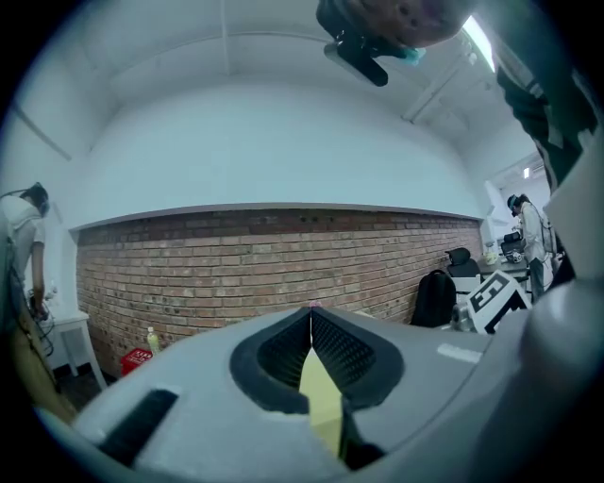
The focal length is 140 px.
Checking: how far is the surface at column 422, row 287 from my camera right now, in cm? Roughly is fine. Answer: 87 centimeters.
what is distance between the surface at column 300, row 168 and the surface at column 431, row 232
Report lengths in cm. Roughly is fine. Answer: 138 centimeters.
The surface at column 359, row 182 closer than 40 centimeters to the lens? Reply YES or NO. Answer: NO.
